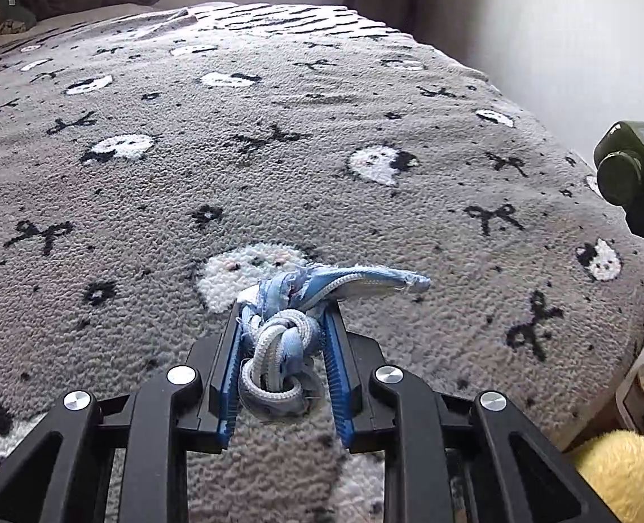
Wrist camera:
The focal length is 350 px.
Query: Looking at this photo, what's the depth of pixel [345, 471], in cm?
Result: 17.9 cm
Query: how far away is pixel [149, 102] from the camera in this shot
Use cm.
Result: 41.3 cm
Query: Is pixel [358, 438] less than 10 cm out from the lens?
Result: yes
